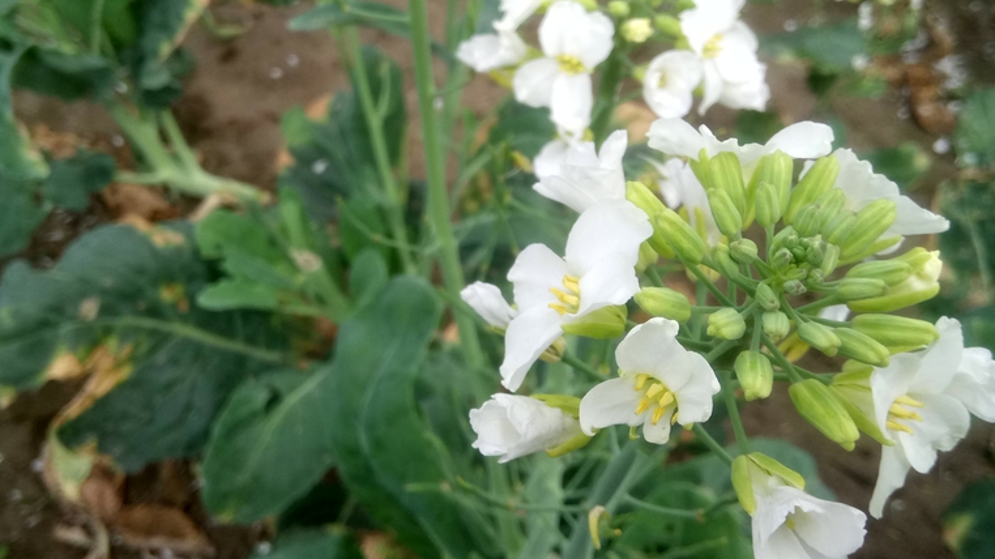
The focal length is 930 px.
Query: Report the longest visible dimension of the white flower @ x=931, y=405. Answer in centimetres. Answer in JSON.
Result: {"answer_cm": 2.1}
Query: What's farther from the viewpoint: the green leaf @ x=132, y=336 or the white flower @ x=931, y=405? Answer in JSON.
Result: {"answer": "green leaf"}
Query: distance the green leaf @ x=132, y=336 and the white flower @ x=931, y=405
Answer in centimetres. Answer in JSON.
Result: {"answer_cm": 20.6}
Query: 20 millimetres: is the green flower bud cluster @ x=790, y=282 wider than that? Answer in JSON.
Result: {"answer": true}
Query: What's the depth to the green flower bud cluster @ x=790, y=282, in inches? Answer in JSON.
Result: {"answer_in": 4.3}
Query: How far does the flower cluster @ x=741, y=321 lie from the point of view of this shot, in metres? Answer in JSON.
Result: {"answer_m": 0.106}
